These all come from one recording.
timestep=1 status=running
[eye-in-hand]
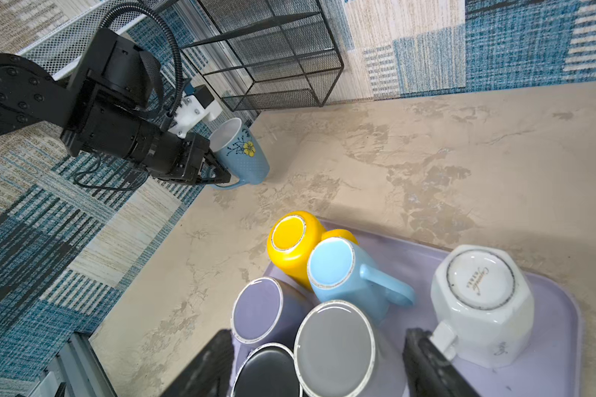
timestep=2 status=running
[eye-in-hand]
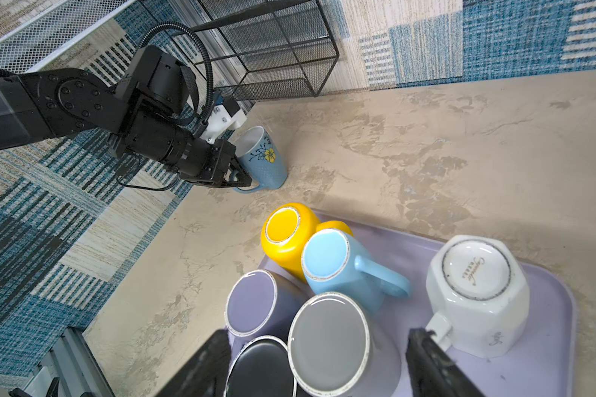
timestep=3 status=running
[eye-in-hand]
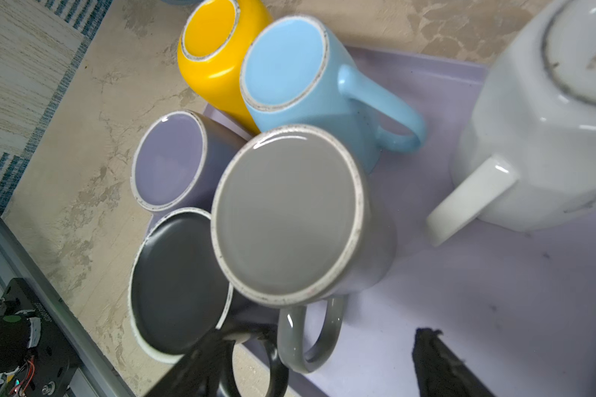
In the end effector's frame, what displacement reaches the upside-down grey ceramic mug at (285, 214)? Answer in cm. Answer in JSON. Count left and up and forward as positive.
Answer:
{"left_cm": 1.3, "up_cm": 3.3, "forward_cm": 3.6}
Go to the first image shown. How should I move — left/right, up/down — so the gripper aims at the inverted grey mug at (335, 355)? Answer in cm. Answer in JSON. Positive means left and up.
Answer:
{"left_cm": -1.6, "up_cm": -11.6}
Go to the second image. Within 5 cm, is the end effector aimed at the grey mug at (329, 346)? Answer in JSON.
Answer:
{"value": false}
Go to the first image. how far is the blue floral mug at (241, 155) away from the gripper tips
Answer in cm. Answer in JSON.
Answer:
{"value_cm": 39.0}
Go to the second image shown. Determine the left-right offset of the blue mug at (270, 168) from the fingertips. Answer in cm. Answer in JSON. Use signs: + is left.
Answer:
{"left_cm": 8.7}
